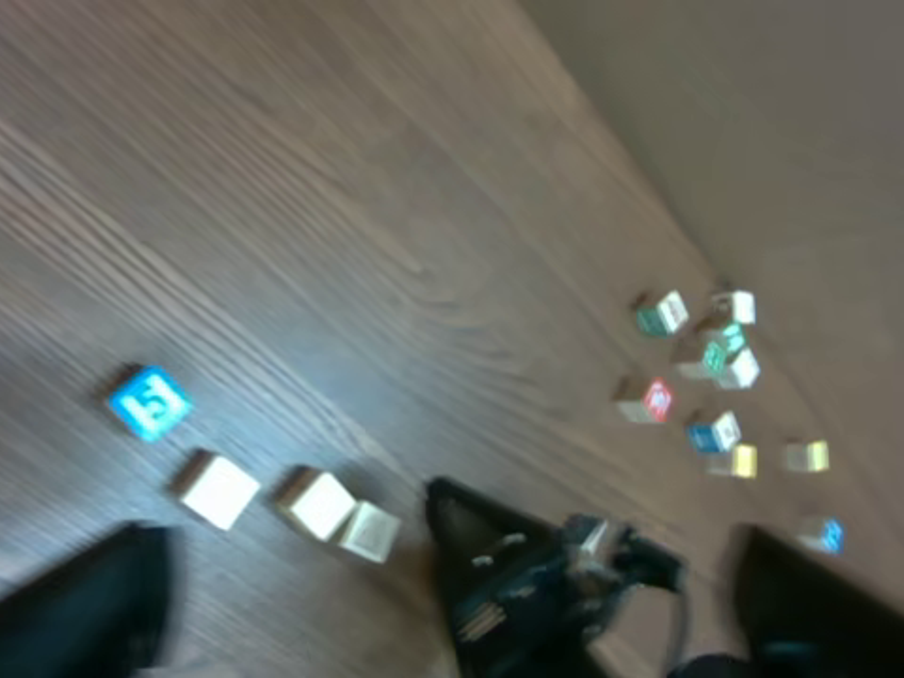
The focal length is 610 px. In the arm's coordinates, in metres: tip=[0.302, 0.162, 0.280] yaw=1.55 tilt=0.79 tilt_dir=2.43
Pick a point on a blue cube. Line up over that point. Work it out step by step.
Blue cube: at (151, 405)
Going straight down, the gripper lands at: (142, 453)
Error right in the image ≈ -0.002 m
Error up in the image ≈ 0.025 m
Image right, in the arm's axes = (cos(yaw), sin(yaw)) = (cos(1.55), sin(1.55)) = (0.021, 1.000)
Image up, in the arm's axes = (-sin(yaw), cos(yaw)) = (-1.000, 0.021)
Move = error right × image right + error up × image up = -0.002 × (0.021, 1.000) + 0.025 × (-1.000, 0.021) = (-0.025, -0.001) m
Target = tip + move = (0.302, 0.162) + (-0.025, -0.001) = (0.277, 0.161) m
Length of the move = √((-0.025)² + (-0.001)²) = 0.025 m
Already lined up (within 0.02 m)? 0.025 ≥ 0.02, so no
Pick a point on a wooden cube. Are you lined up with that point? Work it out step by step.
Wooden cube: at (315, 501)
Going straight down, the gripper lands at: (142, 453)
Error right in the image ≈ 0.091 m
Error up in the image ≈ -0.028 m
Image right, in the arm's axes = (cos(yaw), sin(yaw)) = (cos(1.55), sin(1.55)) = (0.021, 1.000)
Image up, in the arm's axes = (-sin(yaw), cos(yaw)) = (-1.000, 0.021)
Move = error right × image right + error up × image up = 0.091 × (0.021, 1.000) + (-0.028) × (-1.000, 0.021) = (0.030, 0.090) m
Target = tip + move = (0.302, 0.162) + (0.030, 0.090) = (0.332, 0.252) m
Length of the move = √(0.030² + 0.090²) = 0.095 m
Lined up (within 0.02 m)? 0.095 ≥ 0.02, so no
